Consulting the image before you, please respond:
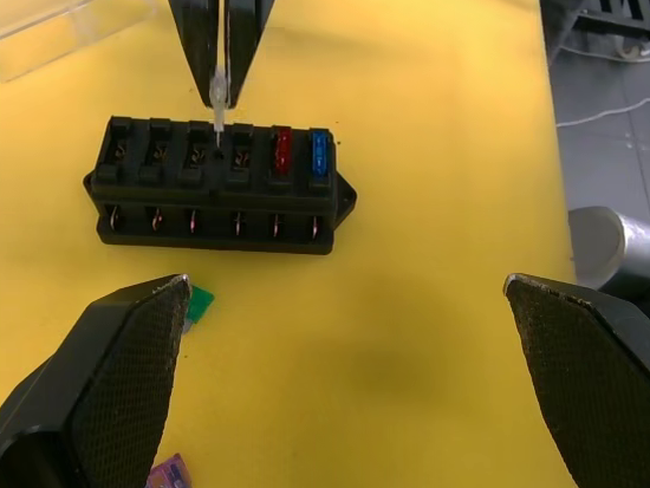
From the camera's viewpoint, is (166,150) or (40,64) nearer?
(166,150)

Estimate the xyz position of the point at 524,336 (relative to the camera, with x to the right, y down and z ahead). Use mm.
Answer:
(42, 20, 100)

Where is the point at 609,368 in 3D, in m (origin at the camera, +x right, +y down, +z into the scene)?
(0.042, 0.019, 0.070)

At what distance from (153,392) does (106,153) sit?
0.122 meters

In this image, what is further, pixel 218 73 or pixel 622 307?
pixel 218 73

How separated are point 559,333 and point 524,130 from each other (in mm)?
183

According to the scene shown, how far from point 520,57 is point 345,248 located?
169mm

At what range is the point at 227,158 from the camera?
0.567 feet

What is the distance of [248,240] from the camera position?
0.597 ft

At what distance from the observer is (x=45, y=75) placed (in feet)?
0.740

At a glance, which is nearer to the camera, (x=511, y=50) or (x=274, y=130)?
(x=274, y=130)

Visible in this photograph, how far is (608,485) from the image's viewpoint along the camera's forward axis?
0.070m

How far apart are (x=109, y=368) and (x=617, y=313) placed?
77mm

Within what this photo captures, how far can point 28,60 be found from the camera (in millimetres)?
226

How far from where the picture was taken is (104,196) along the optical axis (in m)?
0.166

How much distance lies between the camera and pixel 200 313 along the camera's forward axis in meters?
0.172

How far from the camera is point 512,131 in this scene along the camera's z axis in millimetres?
240

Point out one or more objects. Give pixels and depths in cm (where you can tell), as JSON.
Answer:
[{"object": "clear plastic tray-shaped cover", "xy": [50, 19]}, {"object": "black rectangular plastic fuse box", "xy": [220, 183], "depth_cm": 16.8}]
